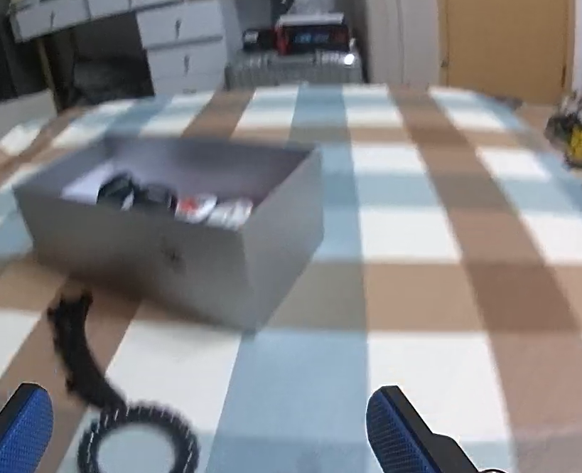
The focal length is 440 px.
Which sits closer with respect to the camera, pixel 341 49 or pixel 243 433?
pixel 243 433

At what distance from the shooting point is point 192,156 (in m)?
0.29

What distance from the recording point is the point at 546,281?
0.24 m

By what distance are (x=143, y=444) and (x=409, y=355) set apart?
13.0cm

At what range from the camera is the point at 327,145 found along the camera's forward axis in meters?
0.43

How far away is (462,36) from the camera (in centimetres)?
192.8

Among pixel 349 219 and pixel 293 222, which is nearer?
pixel 293 222

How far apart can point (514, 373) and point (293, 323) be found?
118 mm

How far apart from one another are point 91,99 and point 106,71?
0.16m

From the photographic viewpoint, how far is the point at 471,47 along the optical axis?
1.95 m

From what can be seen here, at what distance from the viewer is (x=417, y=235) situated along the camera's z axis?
289 mm

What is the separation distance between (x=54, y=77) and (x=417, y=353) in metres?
2.20

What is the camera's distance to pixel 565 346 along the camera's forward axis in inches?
7.78

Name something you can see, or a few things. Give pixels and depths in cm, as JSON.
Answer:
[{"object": "grey box", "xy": [180, 237], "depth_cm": 20.2}]

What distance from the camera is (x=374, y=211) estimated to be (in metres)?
0.32

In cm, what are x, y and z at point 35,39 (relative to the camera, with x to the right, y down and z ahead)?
(-118.9, -100.1, 172.3)

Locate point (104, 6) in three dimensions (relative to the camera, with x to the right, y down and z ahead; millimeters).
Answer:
(-705, -952, 1480)

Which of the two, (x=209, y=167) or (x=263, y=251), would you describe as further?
(x=209, y=167)
